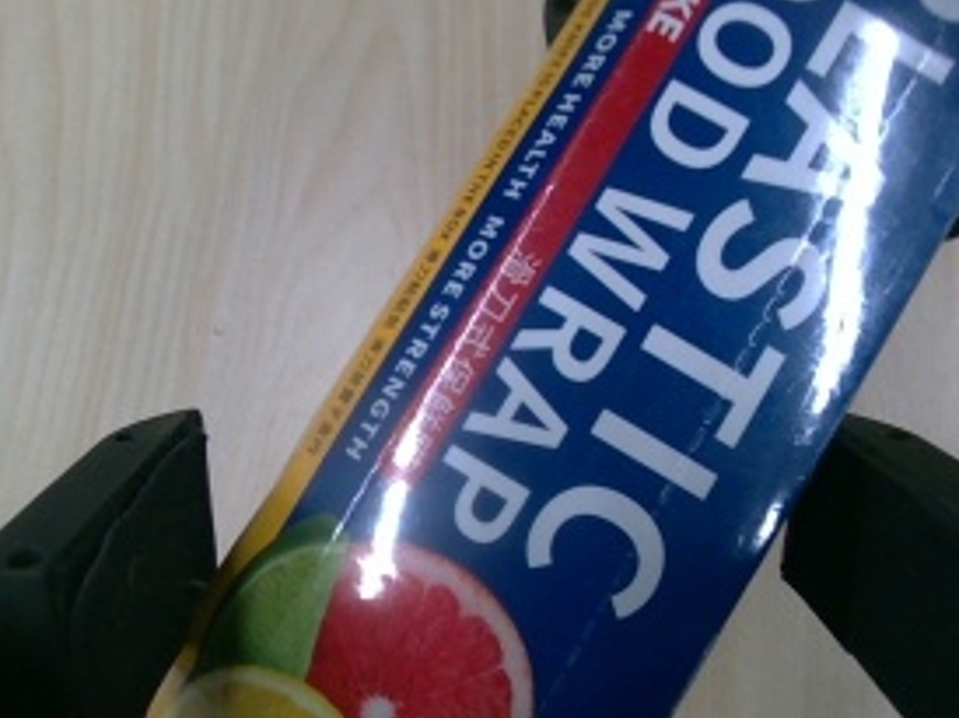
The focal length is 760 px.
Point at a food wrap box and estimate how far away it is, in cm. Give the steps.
Pixel: (495, 555)
Endpoints: (396, 293), (779, 525)
Apparent size = sqrt((779 - 396)**2 + (525 - 293)**2) = 448 px
Physical size ~ 4.6 cm
Depth = focal length * physical size / apparent size = 760 * 4.6 / 448 = 7.8 cm
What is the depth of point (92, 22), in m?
0.257
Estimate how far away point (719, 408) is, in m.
0.079
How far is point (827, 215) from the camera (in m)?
0.081
